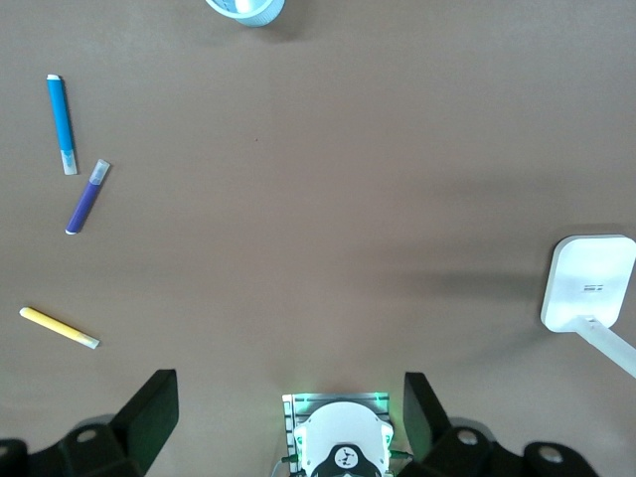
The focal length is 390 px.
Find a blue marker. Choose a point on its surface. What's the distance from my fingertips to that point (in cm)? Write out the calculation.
Where the fingertips would meet: at (295, 380), depth ≈ 16.4 cm
Blue marker: at (56, 91), depth ≈ 51.3 cm
Forward = object depth - fingertip depth = 51.3 - 16.4 = 34.9 cm
Right of the fingertips ≈ -34.5 cm
Down from the fingertips ≈ -25.9 cm
Straight-line distance = √(forward² + right² + down²) = √(34.9² + (-34.5)² + (-25.9)²) = 55.5 cm
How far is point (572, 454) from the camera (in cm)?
9.6
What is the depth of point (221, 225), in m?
0.589
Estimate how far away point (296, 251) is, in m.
0.604
